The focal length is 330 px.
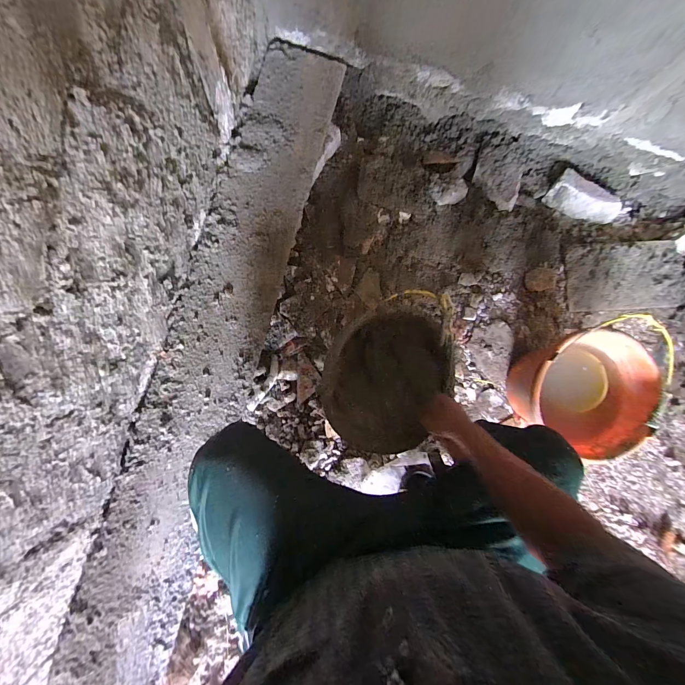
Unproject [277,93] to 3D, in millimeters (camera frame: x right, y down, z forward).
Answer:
(-163, -623, 817)

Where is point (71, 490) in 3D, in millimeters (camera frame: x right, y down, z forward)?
(-446, 243, 538)

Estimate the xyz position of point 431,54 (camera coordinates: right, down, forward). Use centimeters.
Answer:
(21.3, -69.0, 78.4)

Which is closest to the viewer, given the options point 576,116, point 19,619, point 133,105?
point 133,105

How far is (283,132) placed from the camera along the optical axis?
80.6 centimetres

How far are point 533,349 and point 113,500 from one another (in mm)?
1042

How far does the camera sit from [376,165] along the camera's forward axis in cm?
87.3

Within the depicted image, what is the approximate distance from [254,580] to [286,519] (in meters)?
0.089

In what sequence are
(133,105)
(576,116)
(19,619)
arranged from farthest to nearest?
(576,116) > (19,619) > (133,105)

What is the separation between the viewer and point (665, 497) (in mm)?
850

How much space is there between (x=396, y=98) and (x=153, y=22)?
2.135 feet

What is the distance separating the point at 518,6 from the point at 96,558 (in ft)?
4.549

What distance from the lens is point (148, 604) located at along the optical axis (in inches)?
25.90

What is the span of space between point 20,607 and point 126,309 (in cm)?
49.5

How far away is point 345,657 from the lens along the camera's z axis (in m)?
0.217

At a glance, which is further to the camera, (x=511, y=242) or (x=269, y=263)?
(x=511, y=242)

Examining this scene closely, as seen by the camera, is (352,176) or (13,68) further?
(352,176)

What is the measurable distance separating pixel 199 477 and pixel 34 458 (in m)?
0.218

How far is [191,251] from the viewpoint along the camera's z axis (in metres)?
0.755

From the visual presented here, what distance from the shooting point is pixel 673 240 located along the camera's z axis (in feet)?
2.986

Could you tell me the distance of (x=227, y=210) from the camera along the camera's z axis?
0.772 meters

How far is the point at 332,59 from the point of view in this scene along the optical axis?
83.9 centimetres
